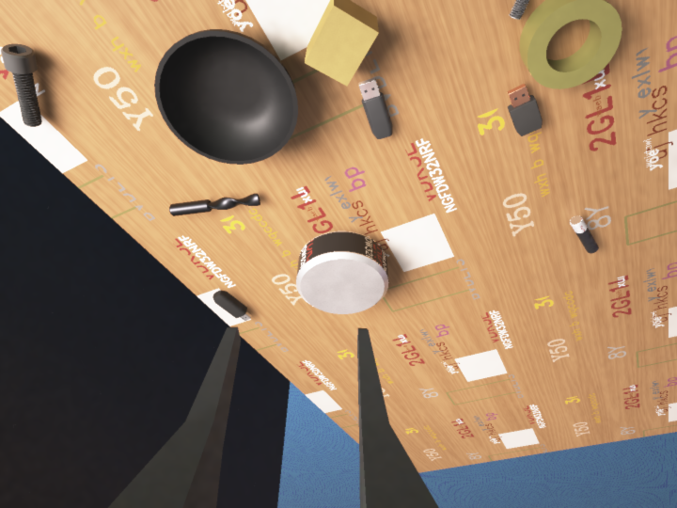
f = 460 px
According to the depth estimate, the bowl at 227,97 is 12.9 inches from the camera.
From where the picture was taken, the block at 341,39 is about 10.9 inches away.
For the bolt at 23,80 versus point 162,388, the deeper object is point 162,388.
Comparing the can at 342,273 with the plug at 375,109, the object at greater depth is the can.
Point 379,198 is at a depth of 15.5 inches.
